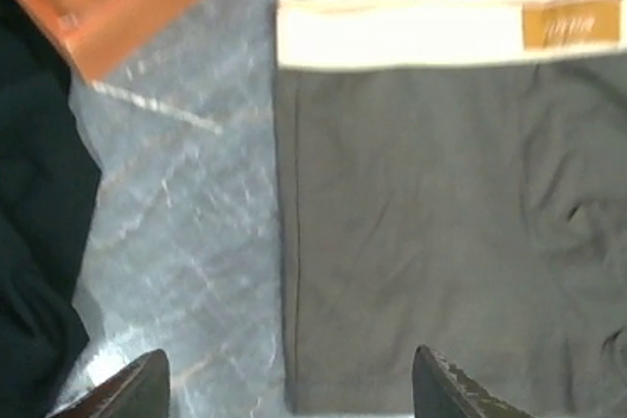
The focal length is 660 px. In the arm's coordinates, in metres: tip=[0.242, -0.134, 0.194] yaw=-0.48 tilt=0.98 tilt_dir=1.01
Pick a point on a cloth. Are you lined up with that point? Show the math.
Cloth: at (555, 181)
Spot straight below the gripper: (252, 356)
Offset right in the image: about 0.162 m
Offset up in the image: about 0.093 m
Image right, in the arm's axes = (cos(yaw), sin(yaw)) = (cos(-0.48), sin(-0.48)) = (0.887, -0.462)
Image up, in the arm's axes = (-sin(yaw), cos(yaw)) = (0.462, 0.887)
Move = offset right * image right + offset up * image up = 0.162 * (0.887, -0.462) + 0.093 * (0.462, 0.887) = (0.187, 0.008) m
Target = tip + move = (0.242, -0.134) + (0.187, 0.008) = (0.429, -0.126) m
Distance to move = sqrt(0.187^2 + 0.008^2) = 0.187 m
Lined up (within 0.02 m)? 0.187 >= 0.02, so no
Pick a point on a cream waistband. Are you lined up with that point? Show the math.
Cream waistband: at (582, 12)
Spot straight below the gripper: (252, 356)
Offset right in the image: about 0.178 m
Offset up in the image: about 0.185 m
Image right, in the arm's axes = (cos(yaw), sin(yaw)) = (cos(-0.48), sin(-0.48)) = (0.887, -0.462)
Image up, in the arm's axes = (-sin(yaw), cos(yaw)) = (0.462, 0.887)
Move = offset right * image right + offset up * image up = 0.178 * (0.887, -0.462) + 0.185 * (0.462, 0.887) = (0.243, 0.082) m
Target = tip + move = (0.242, -0.134) + (0.243, 0.082) = (0.485, -0.052) m
Distance to move = sqrt(0.243^2 + 0.082^2) = 0.256 m
Lined up (within 0.02 m)? 0.256 >= 0.02, so no
